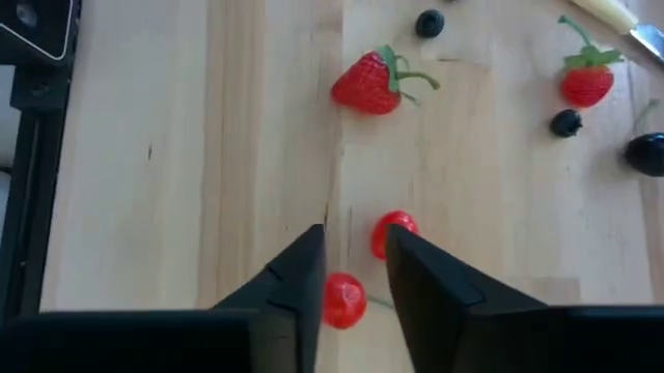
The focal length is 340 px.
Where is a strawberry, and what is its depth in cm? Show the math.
Position in the image: (365, 89)
Edges: (365, 54), (394, 108)
Span in the image = sqrt((394 - 365)**2 + (108 - 54)**2) = 61 px
Real span ~ 3.0 cm
Depth = focal length * real span / span in the image = 340 * 3.0 / 61 = 16.7 cm
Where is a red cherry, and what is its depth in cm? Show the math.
Position in the image: (344, 300)
Edges: (343, 329), (347, 273)
Span in the image = sqrt((347 - 343)**2 + (329 - 273)**2) = 56 px
Real span ~ 2.5 cm
Depth = focal length * real span / span in the image = 340 * 2.5 / 56 = 15.2 cm
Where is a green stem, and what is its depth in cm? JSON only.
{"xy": [563, 20], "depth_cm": 20.5}
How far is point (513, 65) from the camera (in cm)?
19.8
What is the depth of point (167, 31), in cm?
17.9
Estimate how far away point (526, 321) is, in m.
0.045
